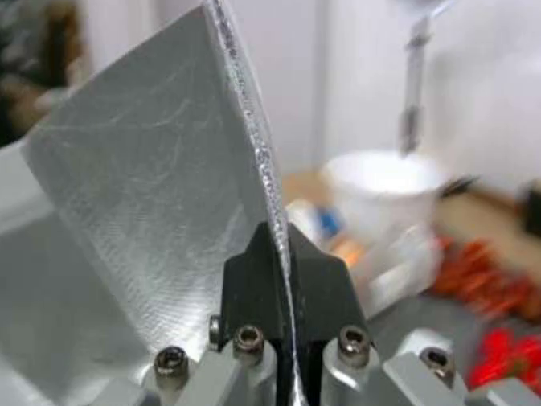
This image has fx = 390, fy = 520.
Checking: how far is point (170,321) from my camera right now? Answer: 21.3 centimeters.
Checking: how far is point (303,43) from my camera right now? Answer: 142.1 centimeters.
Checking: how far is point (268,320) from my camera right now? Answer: 10.0 centimeters.
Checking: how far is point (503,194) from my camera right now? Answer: 90.5 centimeters.
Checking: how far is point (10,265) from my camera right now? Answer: 21.5 centimeters.
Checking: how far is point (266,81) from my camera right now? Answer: 138.5 centimeters.
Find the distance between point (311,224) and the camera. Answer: 63.3 centimeters.
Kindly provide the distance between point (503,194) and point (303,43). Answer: 77.3 centimeters.
